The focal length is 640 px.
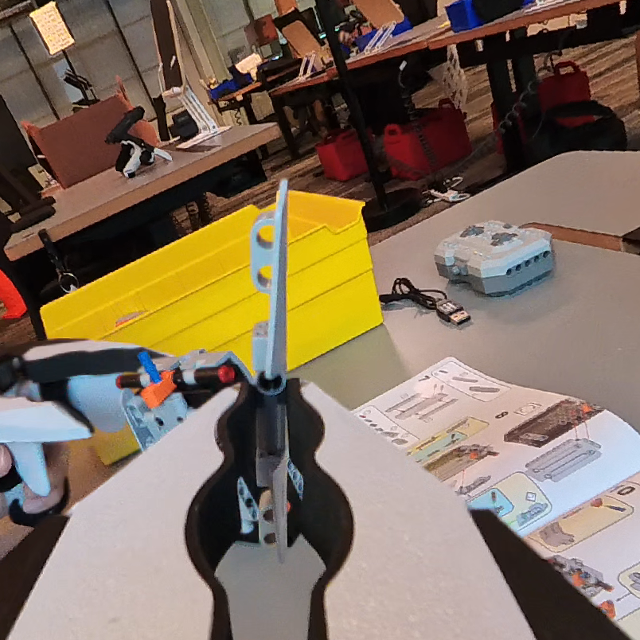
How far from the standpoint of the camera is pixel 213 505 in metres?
0.10

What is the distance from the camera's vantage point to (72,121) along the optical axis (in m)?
2.69

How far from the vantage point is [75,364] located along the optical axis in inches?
14.94

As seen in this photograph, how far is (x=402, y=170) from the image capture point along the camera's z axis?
163.15 inches

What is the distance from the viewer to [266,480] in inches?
5.85

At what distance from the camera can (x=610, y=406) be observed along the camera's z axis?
355mm

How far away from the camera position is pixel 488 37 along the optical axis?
2915 mm

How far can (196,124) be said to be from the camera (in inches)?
88.13

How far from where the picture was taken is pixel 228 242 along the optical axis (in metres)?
0.70

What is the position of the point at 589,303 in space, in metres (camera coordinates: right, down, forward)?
(0.185, -0.005, 0.470)
